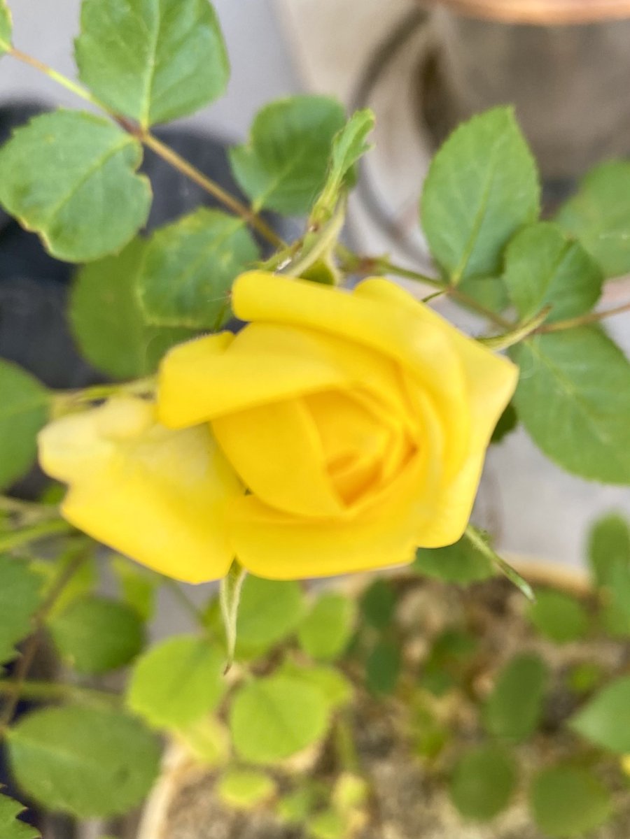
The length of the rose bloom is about 6 centimetres.
